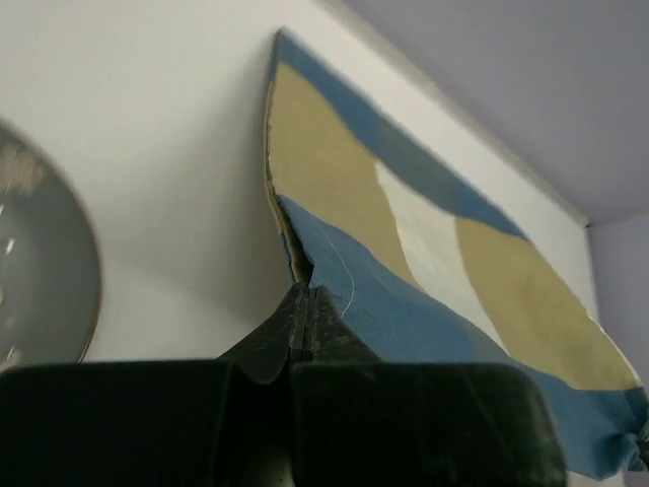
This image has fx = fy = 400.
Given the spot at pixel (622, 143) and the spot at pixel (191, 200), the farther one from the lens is the spot at pixel (622, 143).
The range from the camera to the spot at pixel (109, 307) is 25 cm.
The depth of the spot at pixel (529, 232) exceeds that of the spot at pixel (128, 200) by 40 cm.
